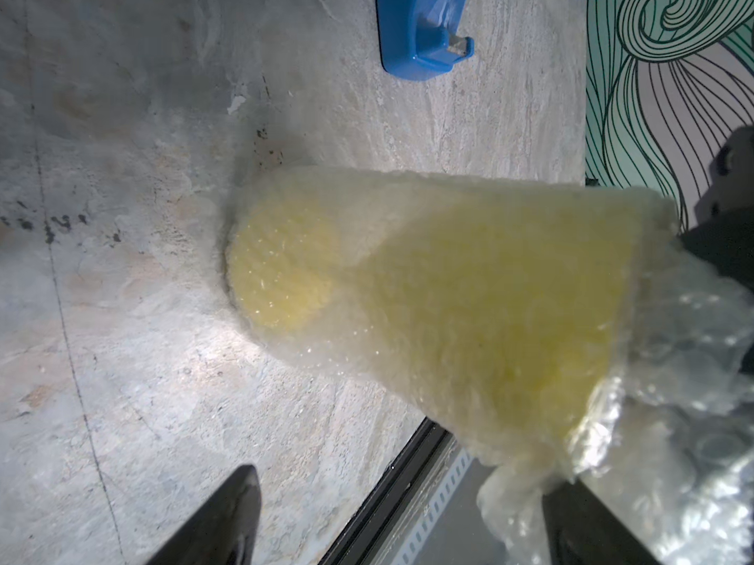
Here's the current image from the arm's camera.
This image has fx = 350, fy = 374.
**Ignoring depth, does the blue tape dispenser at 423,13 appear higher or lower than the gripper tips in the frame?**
Higher

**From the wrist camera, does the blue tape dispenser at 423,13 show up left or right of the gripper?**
Right

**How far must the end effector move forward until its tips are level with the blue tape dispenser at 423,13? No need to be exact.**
Around 0.21 m

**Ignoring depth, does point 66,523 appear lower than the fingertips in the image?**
Yes

